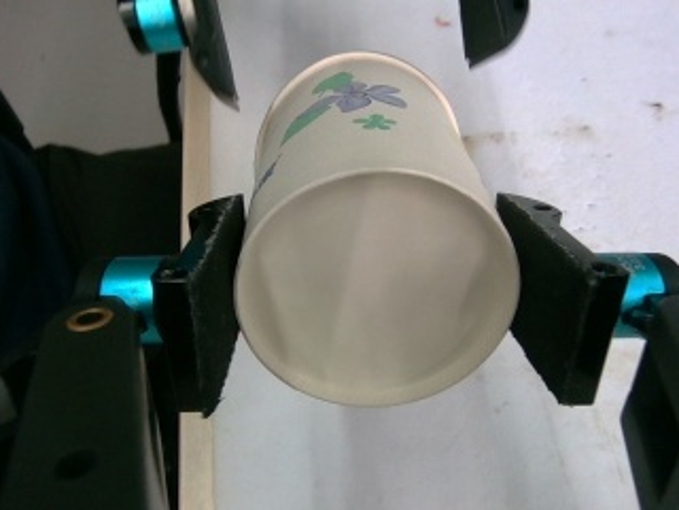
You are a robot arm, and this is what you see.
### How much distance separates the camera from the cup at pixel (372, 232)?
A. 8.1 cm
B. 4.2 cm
A. 8.1 cm

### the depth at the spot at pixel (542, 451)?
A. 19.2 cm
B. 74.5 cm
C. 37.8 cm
A. 19.2 cm

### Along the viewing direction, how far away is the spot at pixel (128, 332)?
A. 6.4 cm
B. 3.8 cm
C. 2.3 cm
A. 6.4 cm

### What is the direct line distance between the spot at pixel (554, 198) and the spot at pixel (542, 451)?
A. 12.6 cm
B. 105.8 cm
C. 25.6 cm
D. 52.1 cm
A. 12.6 cm

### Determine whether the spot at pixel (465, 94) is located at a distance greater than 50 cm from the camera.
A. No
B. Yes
A. No

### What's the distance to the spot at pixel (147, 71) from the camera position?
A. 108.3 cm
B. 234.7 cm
A. 108.3 cm

